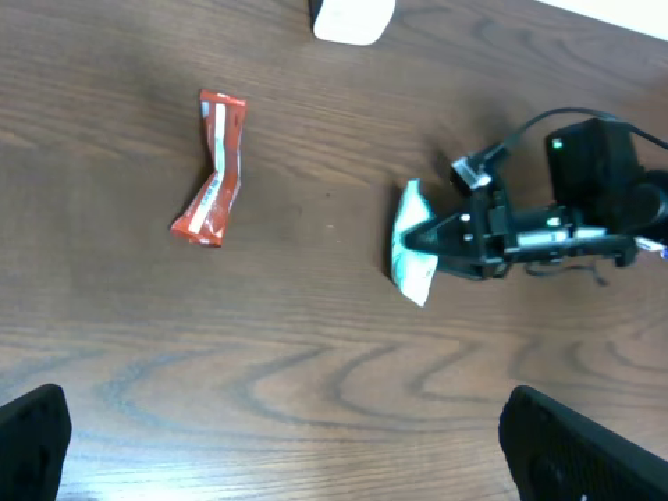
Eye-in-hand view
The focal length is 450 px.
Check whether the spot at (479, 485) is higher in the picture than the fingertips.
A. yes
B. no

B

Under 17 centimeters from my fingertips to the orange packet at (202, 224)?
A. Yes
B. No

B

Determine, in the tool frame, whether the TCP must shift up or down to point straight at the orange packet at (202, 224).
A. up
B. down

B

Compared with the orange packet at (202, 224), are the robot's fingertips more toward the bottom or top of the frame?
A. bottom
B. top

A

